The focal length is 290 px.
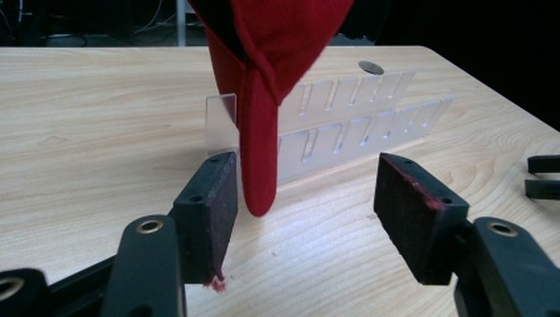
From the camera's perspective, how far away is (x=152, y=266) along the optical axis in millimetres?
55

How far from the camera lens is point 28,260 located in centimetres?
19.4

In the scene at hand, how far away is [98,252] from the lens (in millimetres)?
215

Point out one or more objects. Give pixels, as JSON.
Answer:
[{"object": "cap", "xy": [259, 132]}, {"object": "rack", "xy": [344, 122]}]

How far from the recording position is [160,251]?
5.9cm
